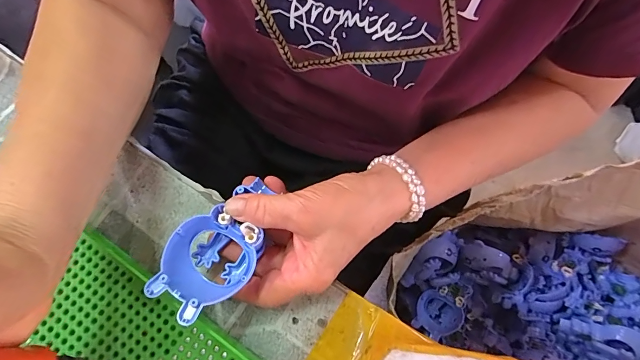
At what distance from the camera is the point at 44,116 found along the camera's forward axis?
8.27 inches

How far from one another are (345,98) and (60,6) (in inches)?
8.80

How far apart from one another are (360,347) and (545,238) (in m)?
0.388

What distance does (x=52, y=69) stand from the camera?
230mm

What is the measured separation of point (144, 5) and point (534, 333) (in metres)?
0.589

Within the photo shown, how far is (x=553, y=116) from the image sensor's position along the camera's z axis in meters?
0.276

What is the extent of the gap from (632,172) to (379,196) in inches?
13.16

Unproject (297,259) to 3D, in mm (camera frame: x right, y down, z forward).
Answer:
(-15, 55, 237)

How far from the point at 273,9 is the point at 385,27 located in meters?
0.079

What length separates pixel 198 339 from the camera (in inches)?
9.83

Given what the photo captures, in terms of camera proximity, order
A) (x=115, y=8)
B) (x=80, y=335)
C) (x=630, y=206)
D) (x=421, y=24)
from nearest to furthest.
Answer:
(x=421, y=24), (x=80, y=335), (x=115, y=8), (x=630, y=206)

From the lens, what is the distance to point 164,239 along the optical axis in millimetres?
280

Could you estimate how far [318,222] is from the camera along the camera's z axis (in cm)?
22.2

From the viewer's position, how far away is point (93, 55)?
247 mm

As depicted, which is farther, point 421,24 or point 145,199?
point 145,199

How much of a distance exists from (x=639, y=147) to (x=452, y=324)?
95.7 cm

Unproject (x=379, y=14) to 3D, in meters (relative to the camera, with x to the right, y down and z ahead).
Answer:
(0.039, -0.109, 0.227)

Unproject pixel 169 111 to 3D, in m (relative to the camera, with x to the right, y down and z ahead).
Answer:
(-0.168, -0.076, 0.384)

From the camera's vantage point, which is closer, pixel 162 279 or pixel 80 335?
pixel 162 279

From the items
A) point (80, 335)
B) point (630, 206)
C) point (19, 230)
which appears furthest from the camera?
point (630, 206)

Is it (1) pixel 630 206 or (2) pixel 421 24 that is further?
(1) pixel 630 206

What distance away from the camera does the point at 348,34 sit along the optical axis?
24.8 cm

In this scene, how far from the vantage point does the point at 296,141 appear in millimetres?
384
